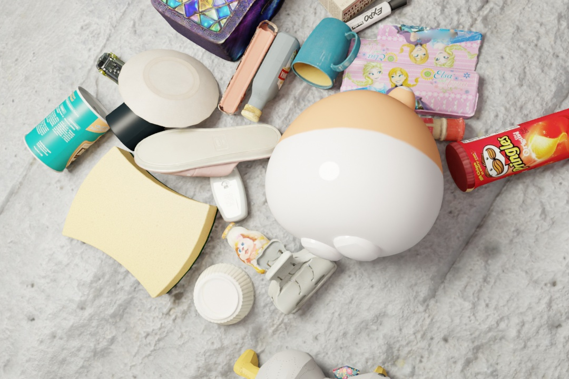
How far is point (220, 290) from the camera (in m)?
0.85
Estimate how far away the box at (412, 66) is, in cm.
86.3
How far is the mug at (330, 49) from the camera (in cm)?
85.8
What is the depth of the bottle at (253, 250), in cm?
87.6
